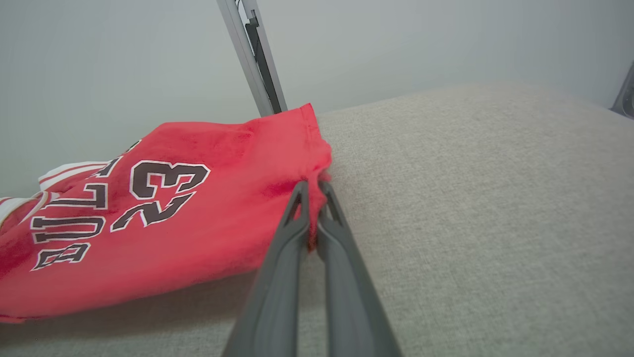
Operator: So how far away from us is the surface at 346,134 in this picture?
Robot: About 0.280 m.
Operator: What's the depth of the surface at 123,322 in this frame?
Robot: About 0.149 m.
Operator: Does the surface at 223,12 or the surface at 450,185 sit farther from the camera?
Robot: The surface at 223,12.
Operator: Does the surface at 125,227 fall at a range of less than 0.1 m from the camera? (Y/N)
Robot: N.
Operator: The surface at 350,308 — depth?
Robot: About 0.056 m.
Operator: Tell me the distance between the surface at 346,134 and the surface at 350,308.
Robot: About 0.239 m.
Operator: Is the surface at 512,319 less than 0.07 m away from where the picture was taken? (Y/N)
Robot: N.
